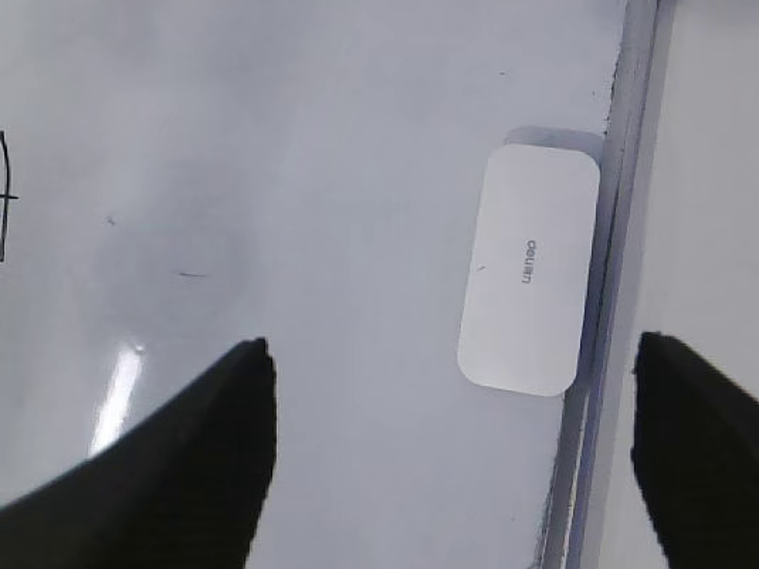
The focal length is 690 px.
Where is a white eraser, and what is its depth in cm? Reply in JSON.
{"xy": [521, 325], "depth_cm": 36.6}
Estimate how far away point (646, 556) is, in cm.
36.8
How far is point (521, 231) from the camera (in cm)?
37.7
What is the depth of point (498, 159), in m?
0.388
